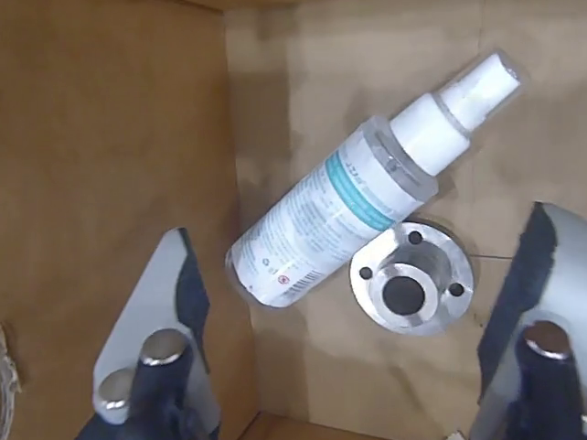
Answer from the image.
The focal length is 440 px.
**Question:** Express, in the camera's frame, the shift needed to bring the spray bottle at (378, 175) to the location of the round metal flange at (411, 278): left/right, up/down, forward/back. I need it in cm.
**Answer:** right: 1.5 centimeters, down: 4.1 centimeters and forward: 1.5 centimeters

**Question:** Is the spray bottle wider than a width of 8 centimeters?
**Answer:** no

